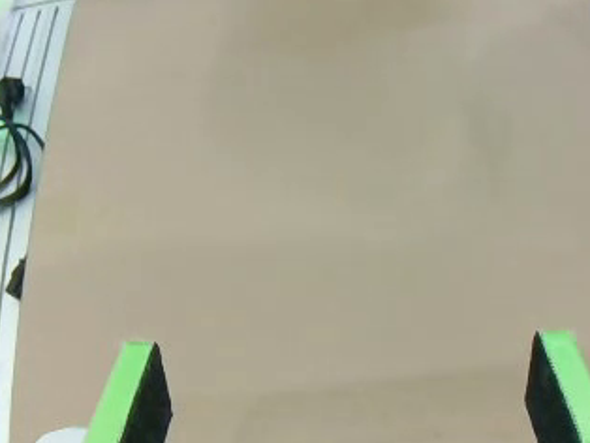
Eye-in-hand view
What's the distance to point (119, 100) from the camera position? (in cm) Approx. 67.0 centimeters
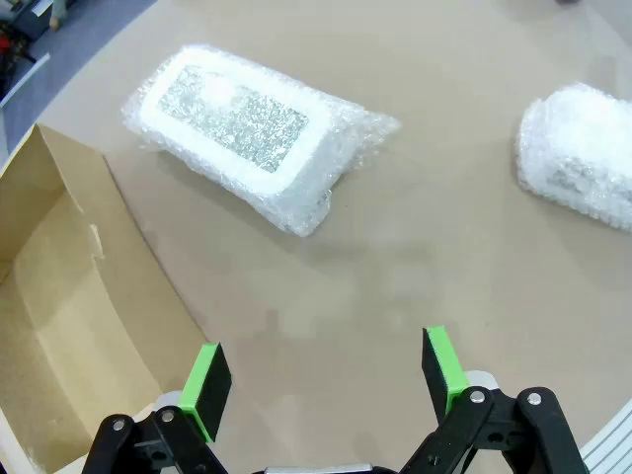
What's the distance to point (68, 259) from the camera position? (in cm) Approx. 28.7 centimeters
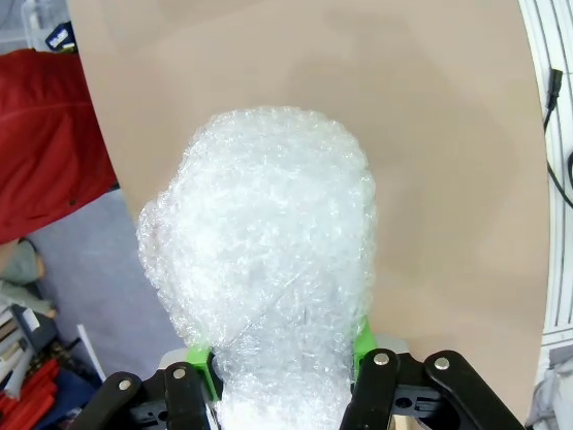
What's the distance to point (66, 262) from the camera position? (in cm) Approx. 207.7 centimeters
